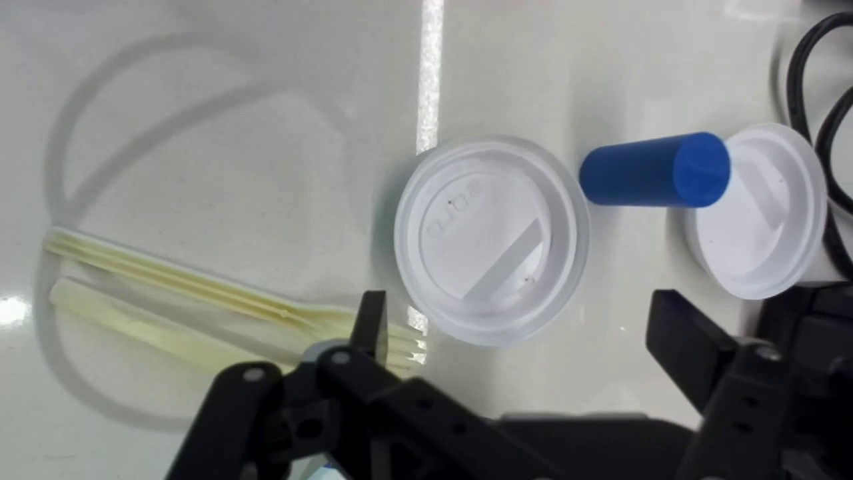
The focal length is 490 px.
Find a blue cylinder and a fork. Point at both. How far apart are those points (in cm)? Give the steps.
Blue cylinder: at (647, 171), depth ≈ 19.9 cm
Fork: at (234, 299), depth ≈ 20.0 cm
Gap across the image ≈ 17.6 cm
Depth gap = 20.0 − 19.9 = 0.1 cm
Distance = √(gap across the image² + depth gap²) = √(17.6² + 0.1²) = 17.6 cm
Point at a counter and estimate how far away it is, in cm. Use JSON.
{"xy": [279, 181], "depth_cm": 20.1}
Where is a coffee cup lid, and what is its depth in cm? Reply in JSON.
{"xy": [492, 241], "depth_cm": 23.2}
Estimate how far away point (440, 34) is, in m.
0.22
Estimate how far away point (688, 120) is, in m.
0.26
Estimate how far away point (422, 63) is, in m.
0.21
